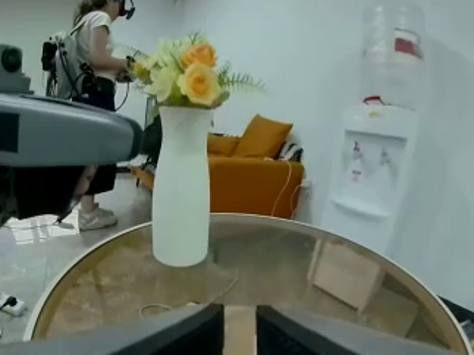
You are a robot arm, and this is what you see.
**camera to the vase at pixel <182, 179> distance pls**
roughly 30.2cm

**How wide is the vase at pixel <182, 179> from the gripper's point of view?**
roughly 8.1cm

